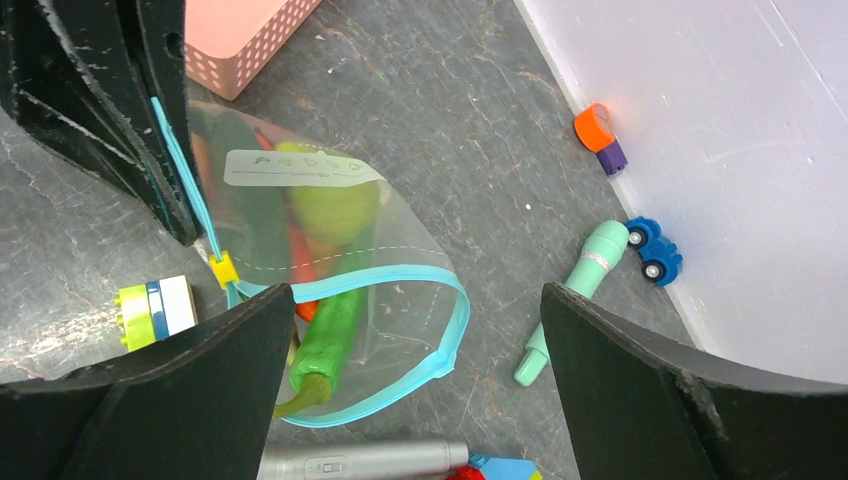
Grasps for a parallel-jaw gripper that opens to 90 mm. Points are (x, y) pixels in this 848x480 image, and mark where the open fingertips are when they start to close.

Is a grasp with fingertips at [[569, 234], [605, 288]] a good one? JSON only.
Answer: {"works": true}

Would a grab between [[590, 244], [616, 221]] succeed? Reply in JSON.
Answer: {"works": false, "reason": "finger_hits_object"}

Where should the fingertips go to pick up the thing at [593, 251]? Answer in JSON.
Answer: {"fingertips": [[563, 240], [621, 269]]}

